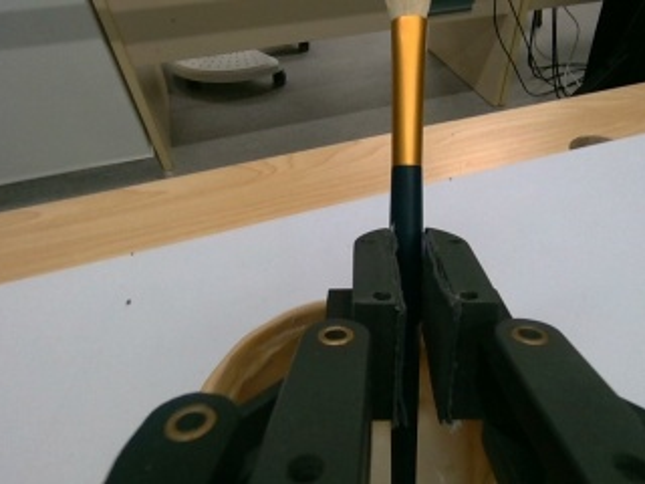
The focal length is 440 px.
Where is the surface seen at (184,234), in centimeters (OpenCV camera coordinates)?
(-9.0, -0.5, 29.7)

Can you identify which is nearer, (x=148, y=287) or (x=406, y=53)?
(x=406, y=53)

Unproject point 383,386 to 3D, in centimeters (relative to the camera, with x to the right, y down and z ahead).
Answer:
(1.1, 2.6, 7.9)

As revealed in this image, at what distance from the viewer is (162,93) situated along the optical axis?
1562mm

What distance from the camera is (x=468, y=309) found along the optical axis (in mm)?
75

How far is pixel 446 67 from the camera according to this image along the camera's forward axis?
175.9cm

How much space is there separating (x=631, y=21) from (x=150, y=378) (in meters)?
1.36

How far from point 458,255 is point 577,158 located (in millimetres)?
257

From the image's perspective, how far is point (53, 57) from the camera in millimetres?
1096

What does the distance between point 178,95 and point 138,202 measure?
5.038 feet

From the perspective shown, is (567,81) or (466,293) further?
(567,81)

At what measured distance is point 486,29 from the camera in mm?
1447

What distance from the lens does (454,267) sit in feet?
0.28

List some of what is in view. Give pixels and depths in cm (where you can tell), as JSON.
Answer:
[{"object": "brush", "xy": [406, 122], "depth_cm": 9.7}, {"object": "tan cup", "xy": [248, 353]}]

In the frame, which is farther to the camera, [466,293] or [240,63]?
[240,63]

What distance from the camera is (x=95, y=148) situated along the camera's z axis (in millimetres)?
1272

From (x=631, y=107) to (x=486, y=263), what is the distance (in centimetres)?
27.0

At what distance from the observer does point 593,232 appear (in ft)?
0.79
